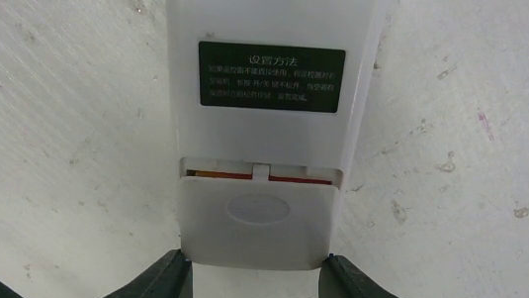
What is the separation between the fingertips and the dark label?

6.5 cm

